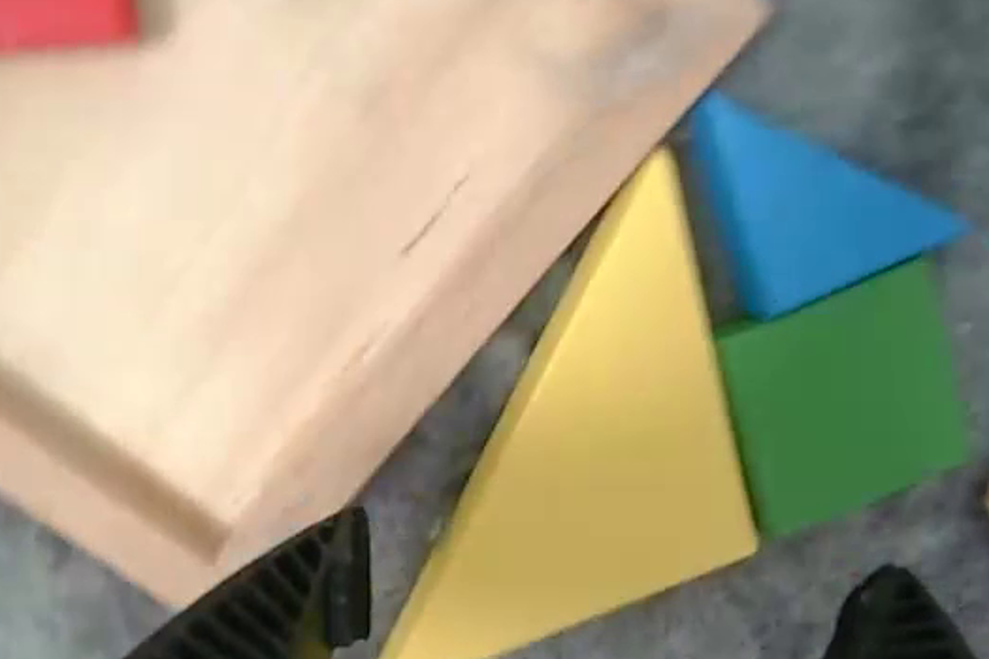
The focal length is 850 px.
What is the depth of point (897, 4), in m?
0.129
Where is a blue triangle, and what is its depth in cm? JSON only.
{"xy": [812, 223], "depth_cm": 12.8}
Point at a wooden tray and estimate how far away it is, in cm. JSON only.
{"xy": [164, 283], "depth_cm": 13.0}
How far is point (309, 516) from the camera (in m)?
0.131
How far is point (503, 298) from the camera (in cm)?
12.4
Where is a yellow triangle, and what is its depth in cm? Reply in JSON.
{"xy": [603, 499], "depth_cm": 13.7}
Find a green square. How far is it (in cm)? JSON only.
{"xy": [843, 390], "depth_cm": 13.6}
